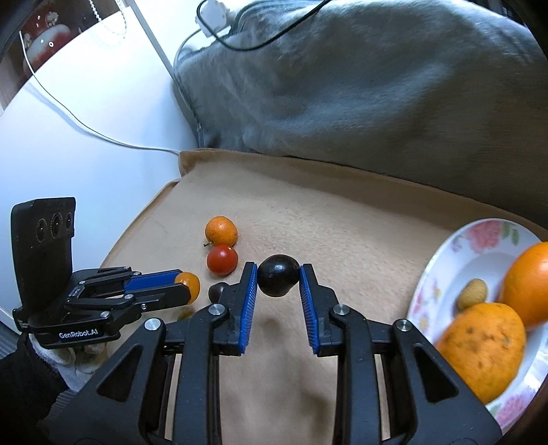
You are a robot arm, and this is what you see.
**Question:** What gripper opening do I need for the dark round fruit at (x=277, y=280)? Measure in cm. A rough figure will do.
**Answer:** Around 3 cm.

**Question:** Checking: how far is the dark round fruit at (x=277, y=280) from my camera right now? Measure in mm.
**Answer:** Around 118 mm.

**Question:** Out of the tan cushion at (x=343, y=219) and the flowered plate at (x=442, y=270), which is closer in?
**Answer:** The flowered plate.

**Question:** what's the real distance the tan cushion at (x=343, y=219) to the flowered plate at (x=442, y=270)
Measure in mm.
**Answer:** Around 108 mm.

